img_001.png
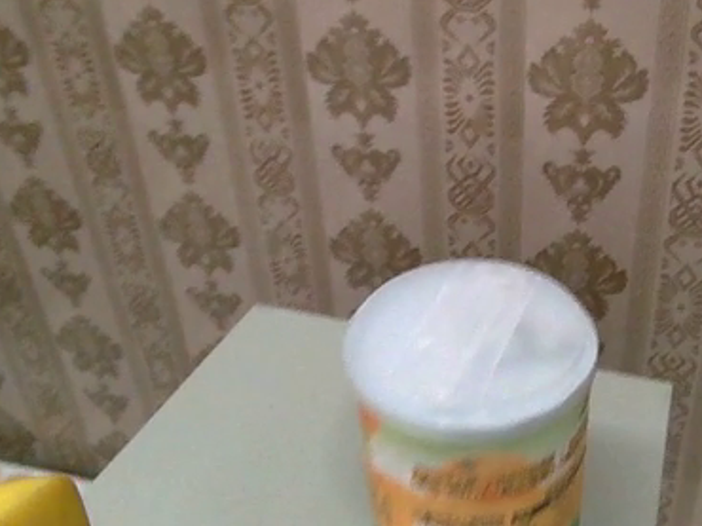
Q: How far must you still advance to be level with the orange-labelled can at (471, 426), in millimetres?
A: About 83 mm.
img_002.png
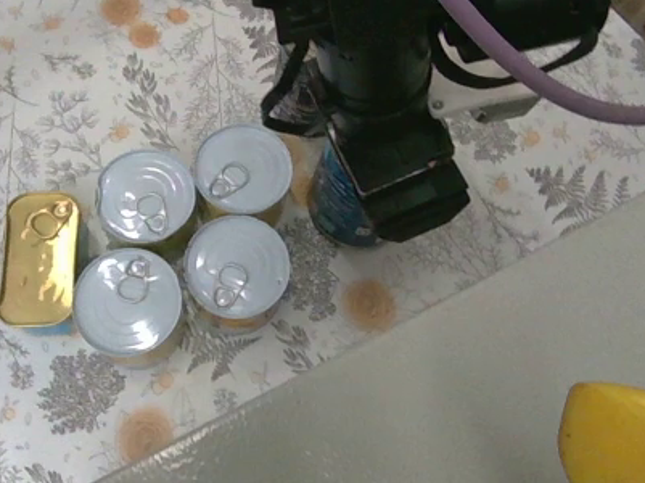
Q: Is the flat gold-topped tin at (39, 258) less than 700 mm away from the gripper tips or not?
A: Yes.
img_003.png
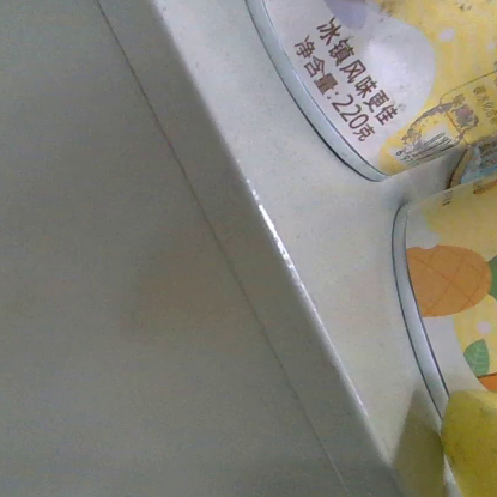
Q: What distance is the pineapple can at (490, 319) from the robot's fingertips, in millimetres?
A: About 62 mm.
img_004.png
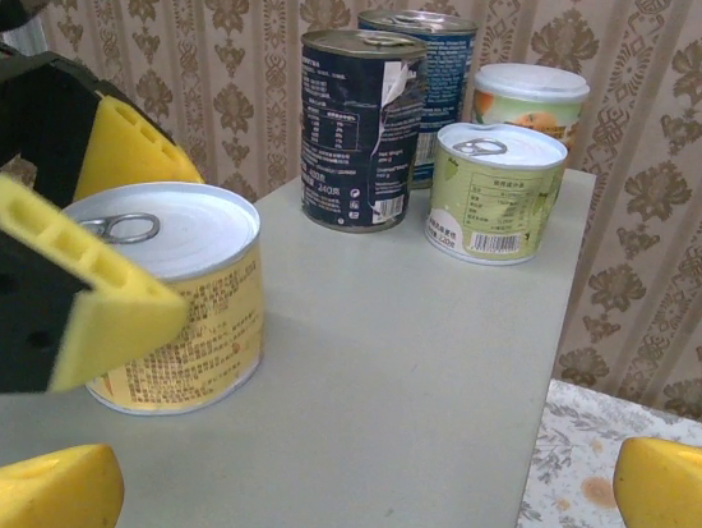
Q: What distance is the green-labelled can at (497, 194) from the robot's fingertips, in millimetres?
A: About 206 mm.
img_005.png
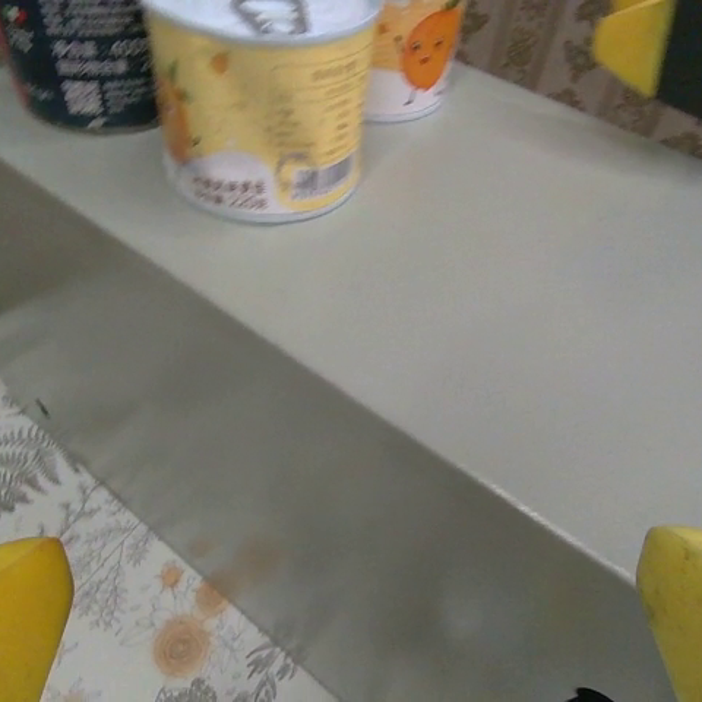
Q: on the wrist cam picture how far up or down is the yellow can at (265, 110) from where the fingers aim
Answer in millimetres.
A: Up by 62 mm.
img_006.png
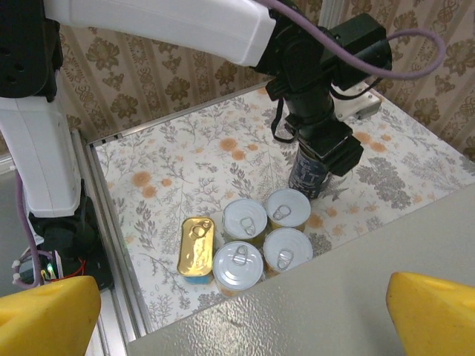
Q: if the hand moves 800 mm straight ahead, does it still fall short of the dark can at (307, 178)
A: No.
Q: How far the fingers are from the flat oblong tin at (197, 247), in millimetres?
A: About 376 mm.
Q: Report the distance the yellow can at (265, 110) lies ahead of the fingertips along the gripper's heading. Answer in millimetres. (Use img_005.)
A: About 121 mm.
